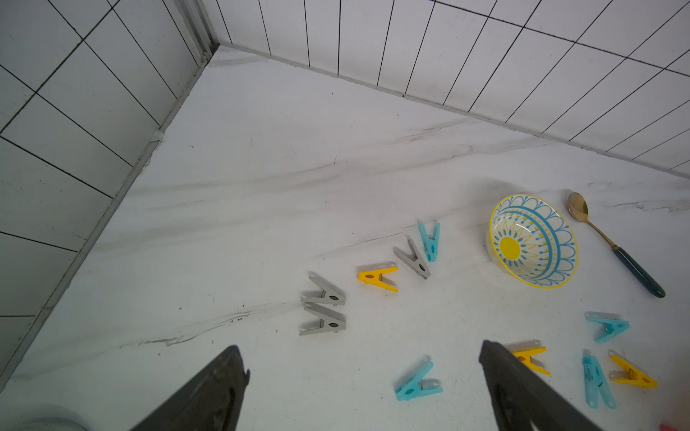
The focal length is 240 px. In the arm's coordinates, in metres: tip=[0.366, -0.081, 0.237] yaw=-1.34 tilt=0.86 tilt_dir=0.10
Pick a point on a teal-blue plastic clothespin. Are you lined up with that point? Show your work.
Teal-blue plastic clothespin: at (410, 391)
Spot straight below the gripper: (329, 330)
Offset right in the image ≈ 0.096 m
Offset up in the image ≈ -0.063 m
Image right, in the arm's axes = (cos(yaw), sin(yaw)) = (cos(-1.34), sin(-1.34)) = (0.229, -0.973)
Image up, in the arm's axes = (-sin(yaw), cos(yaw)) = (0.973, 0.229)
Move = offset right × image right + offset up × image up = 0.096 × (0.229, -0.973) + (-0.063) × (0.973, 0.229) = (-0.039, -0.108) m
Target = tip + move = (0.366, -0.081) + (-0.039, -0.108) = (0.327, -0.189) m
Length of the move = √((-0.039)² + (-0.108)²) = 0.115 m
Lined up (within 0.02 m)? 0.115 ≥ 0.02, so no
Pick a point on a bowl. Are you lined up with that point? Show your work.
Bowl: at (530, 238)
Spot straight below the gripper: (329, 330)
Offset right in the image ≈ 0.293 m
Offset up in the image ≈ 0.115 m
Image right, in the arm's axes = (cos(yaw), sin(yaw)) = (cos(-1.34), sin(-1.34)) = (0.229, -0.973)
Image up, in the arm's axes = (-sin(yaw), cos(yaw)) = (0.973, 0.229)
Move = offset right × image right + offset up × image up = 0.293 × (0.229, -0.973) + 0.115 × (0.973, 0.229) = (0.179, -0.259) m
Target = tip + move = (0.366, -0.081) + (0.179, -0.259) = (0.545, -0.340) m
Length of the move = √(0.179² + (-0.259)²) = 0.315 m
Lined up (within 0.02 m)? 0.315 ≥ 0.02, so no
